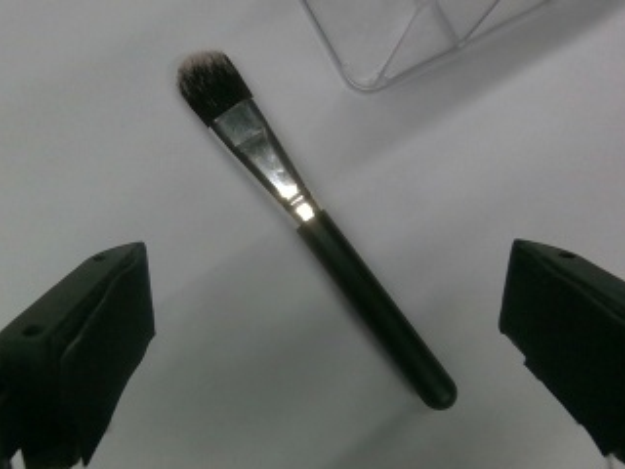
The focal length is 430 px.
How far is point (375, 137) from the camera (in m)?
0.15
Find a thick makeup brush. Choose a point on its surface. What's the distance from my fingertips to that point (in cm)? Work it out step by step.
Where the fingertips would meet: at (322, 263), depth ≈ 11.4 cm
Thick makeup brush: at (311, 223), depth ≈ 14.0 cm
Ahead = object depth − fingertip depth = 14.0 − 11.4 = 2.6 cm
Right of the fingertips ≈ -0.1 cm
Down from the fingertips ≈ -1.1 cm
Distance = √(ahead² + right² + down²) = √(2.6² + (-0.1)² + (-1.1)²) = 2.8 cm
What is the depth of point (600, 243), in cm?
14.8
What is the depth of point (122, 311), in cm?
8.2
